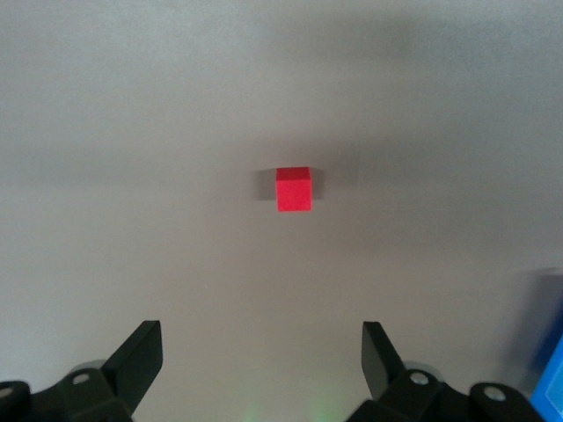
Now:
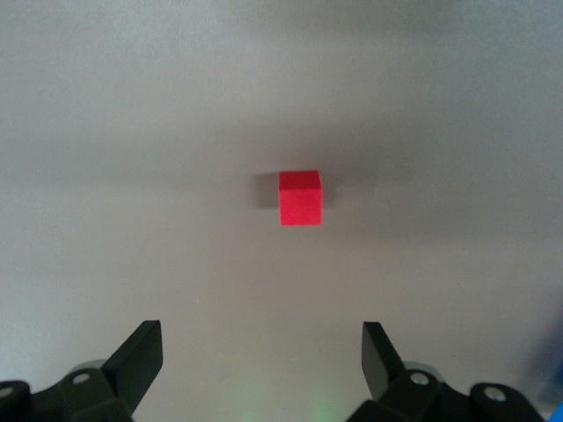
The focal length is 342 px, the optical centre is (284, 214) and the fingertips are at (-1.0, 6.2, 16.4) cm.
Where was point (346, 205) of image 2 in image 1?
[333, 196]
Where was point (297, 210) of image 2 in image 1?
[291, 198]
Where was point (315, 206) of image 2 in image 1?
[306, 194]
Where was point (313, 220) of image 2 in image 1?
[305, 206]
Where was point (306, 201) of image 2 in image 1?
[299, 190]
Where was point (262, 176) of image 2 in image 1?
[259, 172]
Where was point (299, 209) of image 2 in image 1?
[293, 197]
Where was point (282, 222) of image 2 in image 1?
[279, 208]
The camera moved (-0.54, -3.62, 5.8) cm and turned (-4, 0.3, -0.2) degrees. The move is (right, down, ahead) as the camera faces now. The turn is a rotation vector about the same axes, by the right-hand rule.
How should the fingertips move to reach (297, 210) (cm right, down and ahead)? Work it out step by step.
In image 1: (291, 198)
Lens distortion: small
Corrected for the turn = (291, 198) rotated by (4, -0.3, 0.2) degrees = (289, 174)
Disparity in y = 174 - 210 = -36 px
Pixels from centre = 174 - 214 = -40 px
Depth = (focal length * move down - pixels from centre * move ahead) / disparity = (342 * (-3.62) - (-40) * 5.8) / (-36) = (-1238.04 - (-232)) / (-36) = -1006.04 / (-36) = 27.9 cm
Right of the camera = (x - centre x) * depth / focal length = (297 - 284) * 27.9 / 342 = 1.1 cm
Down from the camera = (y - centre y) * depth / focal length = (210 - 214) * 27.9 / 342 = -0.3 cm
From the fingertips = (right, down, depth) - fingertips = (1.1, -0.3, 27.9) - (-1.0, 6.2, 16.4) = (2.1, -6.5, 11.5) cm
Would closing now pinch that exact spot? no
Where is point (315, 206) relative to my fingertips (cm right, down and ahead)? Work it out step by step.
In image 1: (306, 194)
Lens distortion: small
Corrected for the turn = (306, 194) rotated by (4, -0.3, 0.2) degrees = (304, 170)
Disparity in y = 170 - 206 = -36 px
Pixels from centre = 170 - 214 = -44 px
Depth = (focal length * move down - pixels from centre * move ahead) / disparity = (342 * (-3.62) - (-44) * 5.8) / (-36) = (-1238.04 - (-255.2)) / (-36) = -982.84 / (-36) = 27.3 cm
Right of the camera = (x - centre x) * depth / focal length = (315 - 284) * 27.3 / 342 = 2.5 cm
Down from the camera = (y - centre y) * depth / focal length = (206 - 214) * 27.3 / 342 = -0.6 cm
From the fingertips = (right, down, depth) - fingertips = (2.5, -0.6, 27.3) - (-1.0, 6.2, 16.4) = (3.5, -6.8, 10.9) cm
Would closing now pinch that exact spot? no
